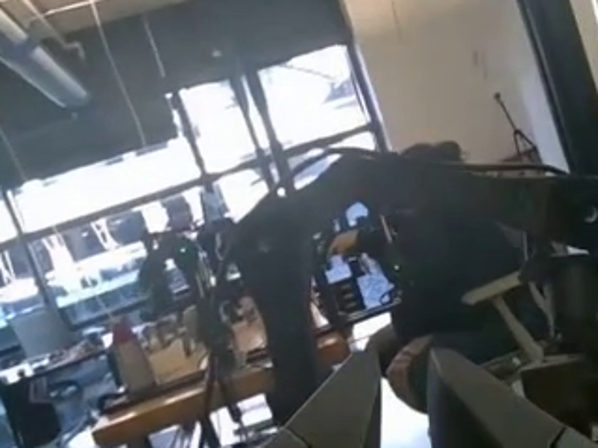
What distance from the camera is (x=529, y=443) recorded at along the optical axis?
0.067 meters

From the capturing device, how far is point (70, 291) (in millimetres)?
4008

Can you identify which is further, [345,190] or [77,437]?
[77,437]

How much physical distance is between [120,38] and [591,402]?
169.83 inches

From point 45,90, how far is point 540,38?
12.032 ft

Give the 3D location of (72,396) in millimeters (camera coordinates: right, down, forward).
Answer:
(-1417, 1090, 3898)

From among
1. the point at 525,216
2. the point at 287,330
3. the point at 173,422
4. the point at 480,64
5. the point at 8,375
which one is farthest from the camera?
the point at 480,64

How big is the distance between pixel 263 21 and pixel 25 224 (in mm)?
2088

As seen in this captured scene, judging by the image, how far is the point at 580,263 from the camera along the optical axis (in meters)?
0.454

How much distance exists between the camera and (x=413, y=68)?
435.3cm

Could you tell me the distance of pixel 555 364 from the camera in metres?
0.406

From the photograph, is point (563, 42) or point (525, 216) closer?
point (525, 216)

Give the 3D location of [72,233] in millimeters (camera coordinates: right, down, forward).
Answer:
(-1439, 67, 4038)

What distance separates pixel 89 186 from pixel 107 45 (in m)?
0.954

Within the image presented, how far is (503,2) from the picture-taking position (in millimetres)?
4319

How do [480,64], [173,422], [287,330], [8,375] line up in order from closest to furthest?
[287,330] < [173,422] < [8,375] < [480,64]

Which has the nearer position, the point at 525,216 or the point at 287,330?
the point at 525,216

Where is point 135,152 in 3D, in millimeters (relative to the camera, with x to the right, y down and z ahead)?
(-1054, -460, 4126)

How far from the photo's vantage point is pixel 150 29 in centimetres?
429.6

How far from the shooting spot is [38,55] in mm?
3279

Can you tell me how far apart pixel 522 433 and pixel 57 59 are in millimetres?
3943

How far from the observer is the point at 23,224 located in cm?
404.3

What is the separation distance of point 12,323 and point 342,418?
14.330ft
